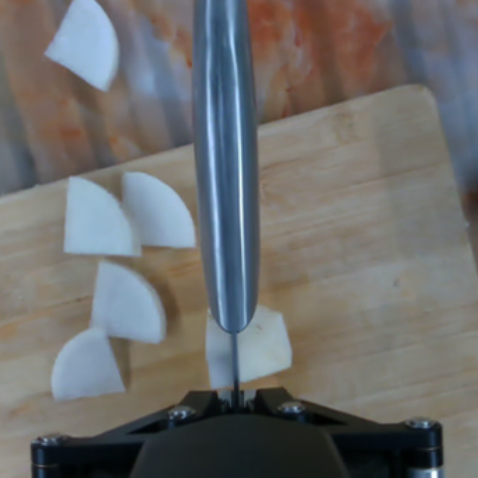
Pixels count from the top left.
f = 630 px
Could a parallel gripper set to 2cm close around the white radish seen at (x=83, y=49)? no
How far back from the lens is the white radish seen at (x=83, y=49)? It's 31.4cm away.
